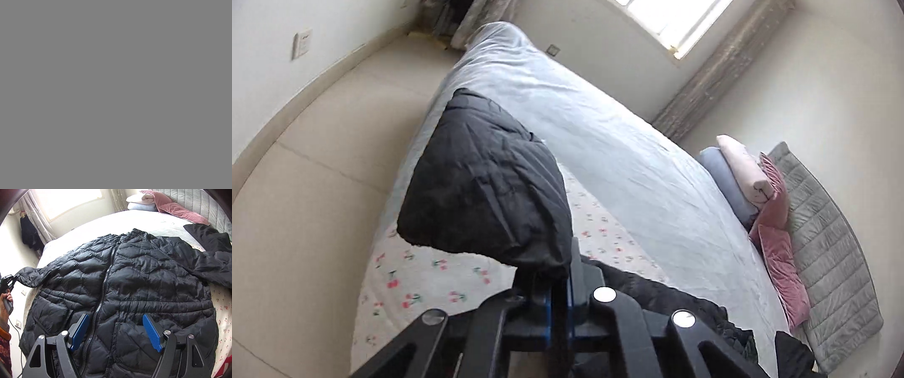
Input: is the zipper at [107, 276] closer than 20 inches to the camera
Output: Yes
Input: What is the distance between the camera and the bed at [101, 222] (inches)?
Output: 28.8 inches
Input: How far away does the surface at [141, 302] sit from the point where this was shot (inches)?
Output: 7.2 inches
